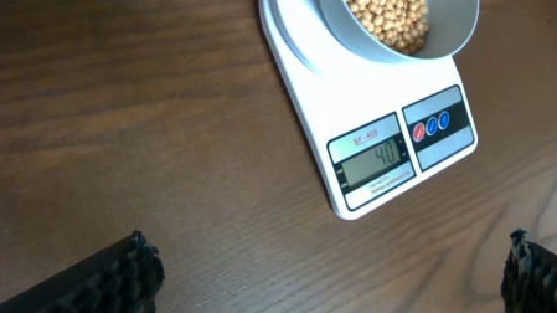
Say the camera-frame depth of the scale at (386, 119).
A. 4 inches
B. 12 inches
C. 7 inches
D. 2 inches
B
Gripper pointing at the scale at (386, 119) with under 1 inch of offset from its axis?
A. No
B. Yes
A
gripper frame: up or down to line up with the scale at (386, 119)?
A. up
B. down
B
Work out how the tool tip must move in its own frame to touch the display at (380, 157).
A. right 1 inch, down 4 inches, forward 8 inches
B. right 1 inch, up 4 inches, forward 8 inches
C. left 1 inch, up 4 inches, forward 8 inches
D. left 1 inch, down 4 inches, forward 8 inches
A
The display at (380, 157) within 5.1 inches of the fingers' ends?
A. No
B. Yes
A
